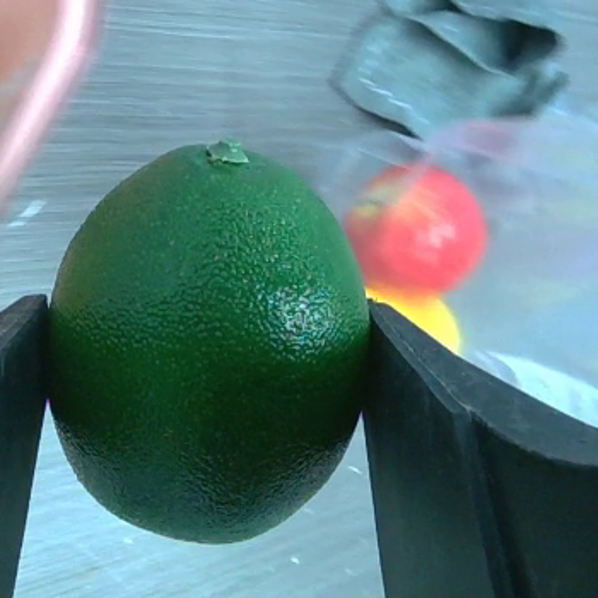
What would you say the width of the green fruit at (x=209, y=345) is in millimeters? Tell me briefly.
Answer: Side to side, the width of the green fruit at (x=209, y=345) is about 59 millimetres.
